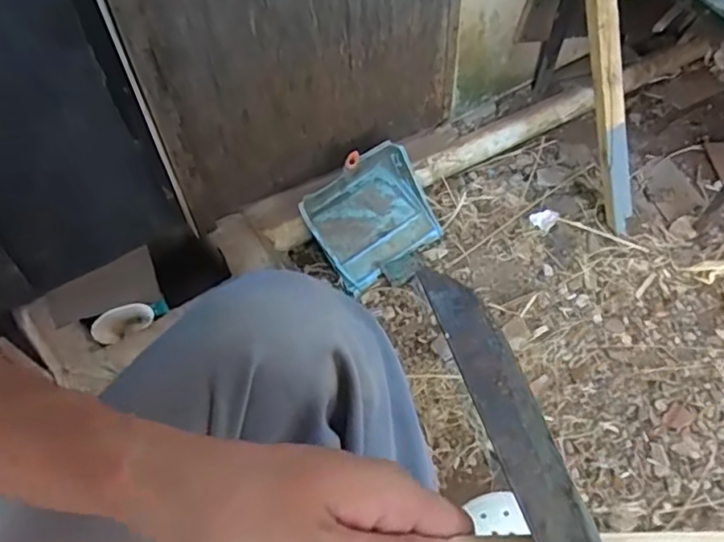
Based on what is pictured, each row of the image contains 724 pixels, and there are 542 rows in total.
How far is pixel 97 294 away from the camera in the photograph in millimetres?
1330

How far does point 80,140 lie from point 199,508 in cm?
109.5

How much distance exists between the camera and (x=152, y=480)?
222 mm

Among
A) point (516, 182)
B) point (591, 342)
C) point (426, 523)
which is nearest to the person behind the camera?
point (426, 523)

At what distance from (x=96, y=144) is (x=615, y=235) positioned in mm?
1190

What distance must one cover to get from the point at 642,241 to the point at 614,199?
0.418ft

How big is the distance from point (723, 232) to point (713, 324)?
292 mm

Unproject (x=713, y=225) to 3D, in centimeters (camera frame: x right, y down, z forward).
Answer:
(90.8, -11.7, 150.2)

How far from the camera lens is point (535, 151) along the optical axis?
1671 millimetres

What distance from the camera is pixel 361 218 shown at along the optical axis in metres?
1.475

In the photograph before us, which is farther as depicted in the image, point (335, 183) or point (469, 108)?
point (469, 108)

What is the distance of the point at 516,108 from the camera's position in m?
1.732

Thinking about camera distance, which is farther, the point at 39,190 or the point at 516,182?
the point at 516,182

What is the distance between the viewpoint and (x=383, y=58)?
1355 millimetres

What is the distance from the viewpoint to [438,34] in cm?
141.0

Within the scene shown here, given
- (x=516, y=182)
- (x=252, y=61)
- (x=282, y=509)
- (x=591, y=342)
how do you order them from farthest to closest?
(x=516, y=182), (x=591, y=342), (x=252, y=61), (x=282, y=509)

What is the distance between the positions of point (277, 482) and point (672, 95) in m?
1.965

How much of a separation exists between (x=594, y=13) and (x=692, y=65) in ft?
2.693

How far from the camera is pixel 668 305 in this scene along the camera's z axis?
54.20 inches

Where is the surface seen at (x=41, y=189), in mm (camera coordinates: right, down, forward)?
(-599, -155, 1188)

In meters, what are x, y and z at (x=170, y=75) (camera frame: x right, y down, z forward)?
(-0.336, -0.347, 1.097)

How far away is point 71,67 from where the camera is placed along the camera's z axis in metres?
1.047

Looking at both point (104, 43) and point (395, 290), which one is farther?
point (395, 290)
